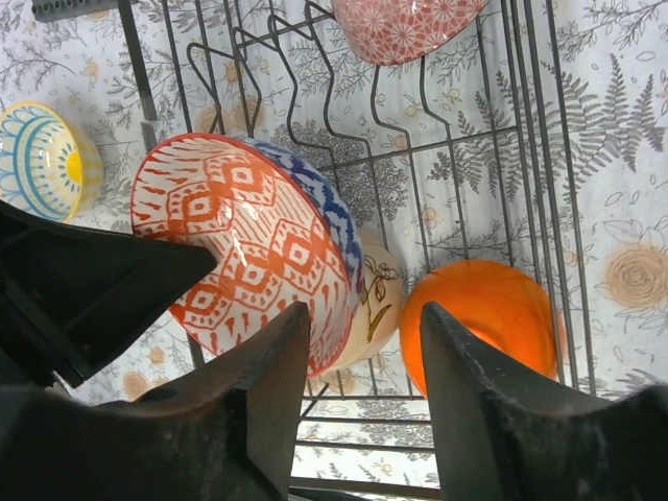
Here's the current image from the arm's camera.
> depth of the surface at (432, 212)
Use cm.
34.9 cm
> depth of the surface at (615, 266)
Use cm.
30.1 cm
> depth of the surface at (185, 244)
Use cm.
23.1 cm
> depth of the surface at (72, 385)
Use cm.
19.2 cm
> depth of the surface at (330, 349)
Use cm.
19.4 cm
